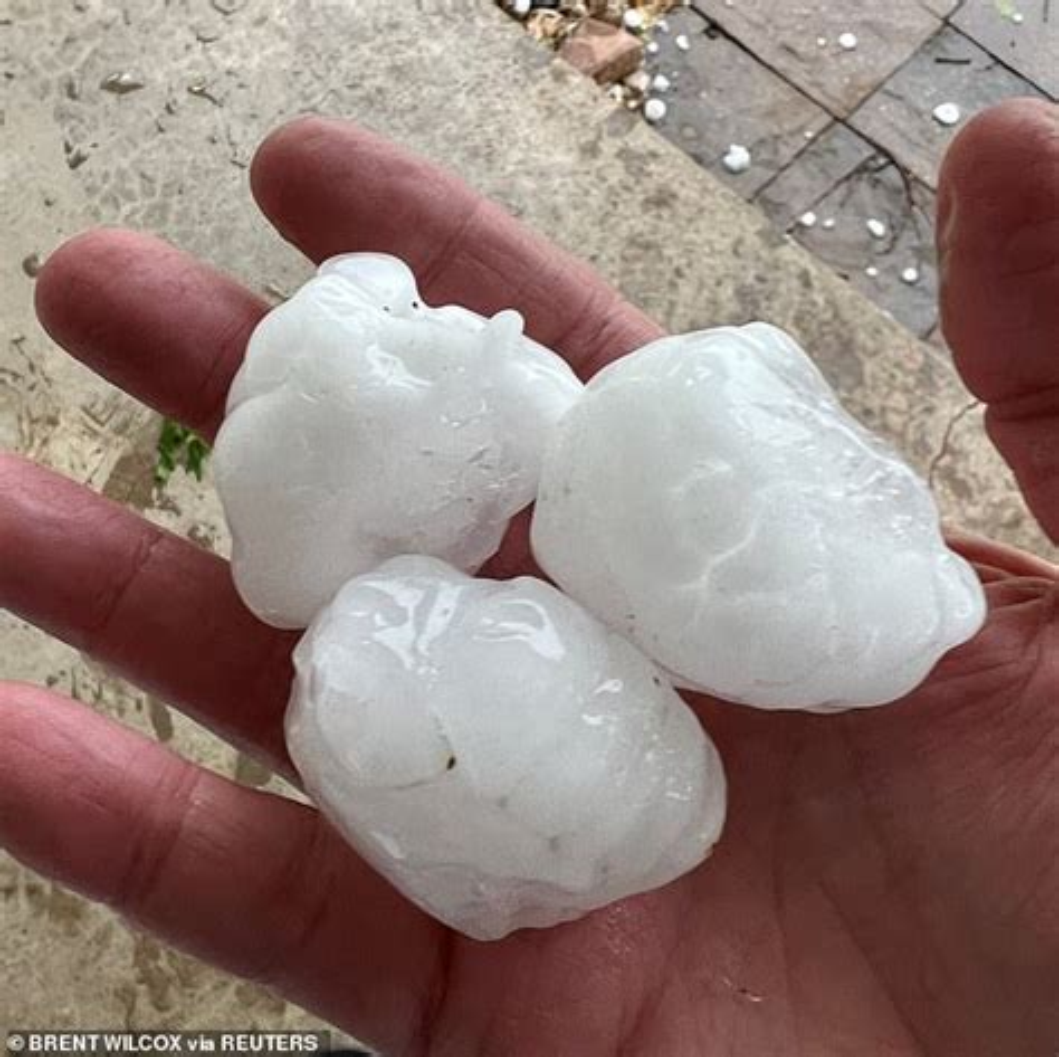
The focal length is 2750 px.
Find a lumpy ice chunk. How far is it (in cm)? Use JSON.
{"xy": [751, 526], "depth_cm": 36.3}
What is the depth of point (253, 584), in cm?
38.3
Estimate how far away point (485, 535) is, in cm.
38.6
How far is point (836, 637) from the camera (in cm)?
36.3
